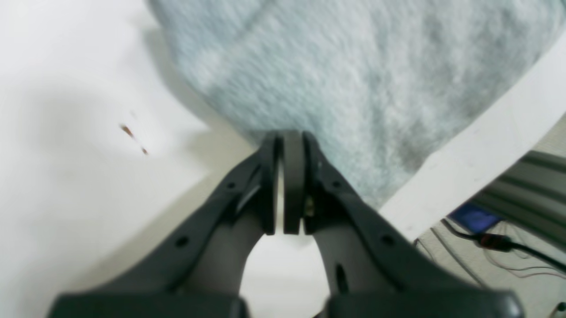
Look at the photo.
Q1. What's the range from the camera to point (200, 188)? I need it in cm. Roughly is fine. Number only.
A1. 16

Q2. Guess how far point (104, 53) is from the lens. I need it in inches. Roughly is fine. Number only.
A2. 5

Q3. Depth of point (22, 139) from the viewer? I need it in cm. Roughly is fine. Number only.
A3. 15

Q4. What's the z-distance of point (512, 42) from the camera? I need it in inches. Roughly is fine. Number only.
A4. 5

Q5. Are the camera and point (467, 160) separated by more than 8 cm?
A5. Yes

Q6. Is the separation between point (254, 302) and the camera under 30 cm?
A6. Yes

